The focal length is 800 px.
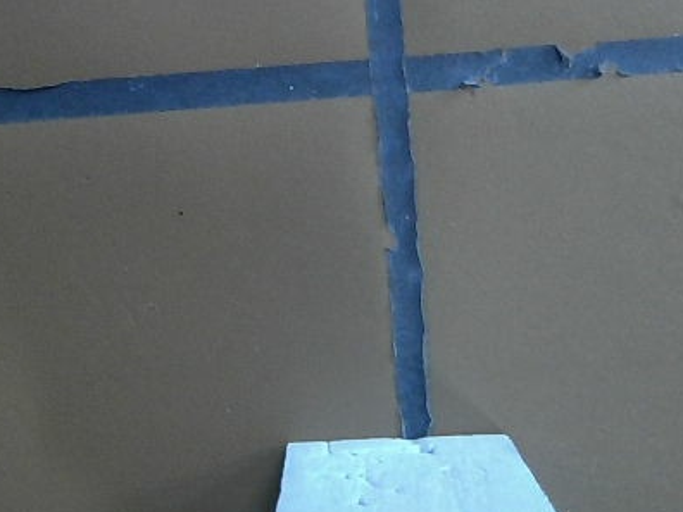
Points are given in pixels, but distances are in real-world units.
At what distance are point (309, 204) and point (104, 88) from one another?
6.3 cm

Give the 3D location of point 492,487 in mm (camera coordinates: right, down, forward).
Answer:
(35, 54, 189)

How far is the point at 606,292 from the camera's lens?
0.224 meters

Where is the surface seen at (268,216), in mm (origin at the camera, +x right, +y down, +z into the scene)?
(-20, -11, 219)

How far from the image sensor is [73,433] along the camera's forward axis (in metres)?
0.223

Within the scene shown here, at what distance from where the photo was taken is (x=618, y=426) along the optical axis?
22.8cm

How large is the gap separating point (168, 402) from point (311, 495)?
0.055m

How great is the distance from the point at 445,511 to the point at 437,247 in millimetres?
72

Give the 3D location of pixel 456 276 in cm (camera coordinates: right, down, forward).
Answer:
(3.2, 0.6, 22.2)

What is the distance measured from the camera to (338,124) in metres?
0.217

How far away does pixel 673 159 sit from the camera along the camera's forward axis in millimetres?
221

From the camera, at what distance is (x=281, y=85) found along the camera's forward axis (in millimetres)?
215

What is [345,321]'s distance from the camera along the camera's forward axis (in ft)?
0.729

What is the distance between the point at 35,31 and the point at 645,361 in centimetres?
19.0

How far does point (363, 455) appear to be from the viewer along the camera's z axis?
0.213 meters

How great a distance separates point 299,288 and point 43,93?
0.281 ft

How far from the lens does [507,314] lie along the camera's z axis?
22.3 centimetres

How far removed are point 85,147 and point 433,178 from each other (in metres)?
0.094
